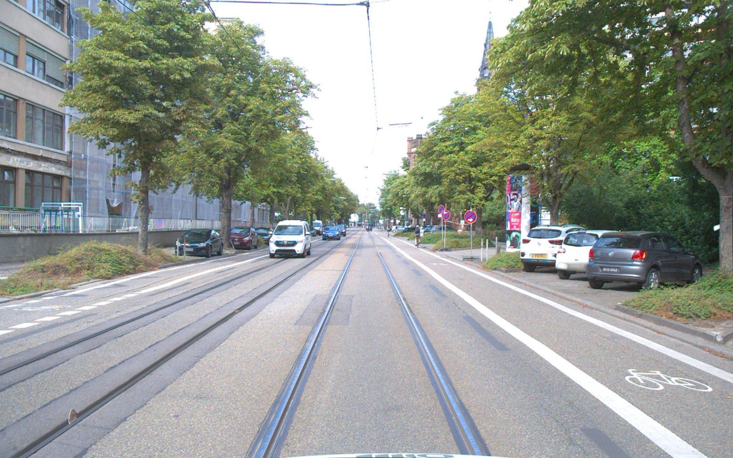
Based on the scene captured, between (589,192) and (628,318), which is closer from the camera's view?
(628,318)

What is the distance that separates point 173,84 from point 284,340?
20.1 metres

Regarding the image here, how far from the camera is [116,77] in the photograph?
68.2 feet

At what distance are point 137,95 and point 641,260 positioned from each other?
17.9m

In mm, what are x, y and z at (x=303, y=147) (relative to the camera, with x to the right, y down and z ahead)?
(-7383, -7968, 65841)

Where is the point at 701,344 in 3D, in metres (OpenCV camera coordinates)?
(4.63, 1.59, 8.68)

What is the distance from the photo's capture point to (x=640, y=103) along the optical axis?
17655 millimetres

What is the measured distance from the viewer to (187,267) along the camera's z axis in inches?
900

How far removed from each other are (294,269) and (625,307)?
12.4m

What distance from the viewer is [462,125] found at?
42189 mm

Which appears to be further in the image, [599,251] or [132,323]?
[599,251]

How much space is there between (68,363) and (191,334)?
1978 millimetres

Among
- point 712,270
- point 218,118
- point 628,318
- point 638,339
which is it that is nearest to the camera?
point 638,339

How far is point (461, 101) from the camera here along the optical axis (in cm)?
4509

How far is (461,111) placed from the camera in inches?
1677

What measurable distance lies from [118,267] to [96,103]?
653cm

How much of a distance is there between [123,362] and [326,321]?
3.59 meters

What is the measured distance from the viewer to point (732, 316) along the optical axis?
10580 millimetres

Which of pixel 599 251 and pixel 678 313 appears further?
pixel 599 251

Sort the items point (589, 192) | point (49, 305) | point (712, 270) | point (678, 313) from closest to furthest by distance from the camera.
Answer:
point (678, 313) < point (49, 305) < point (712, 270) < point (589, 192)

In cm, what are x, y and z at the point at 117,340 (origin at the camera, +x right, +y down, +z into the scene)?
(-335, 144, 811)

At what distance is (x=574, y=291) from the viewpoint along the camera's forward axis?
15.2m

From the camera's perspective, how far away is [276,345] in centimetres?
779
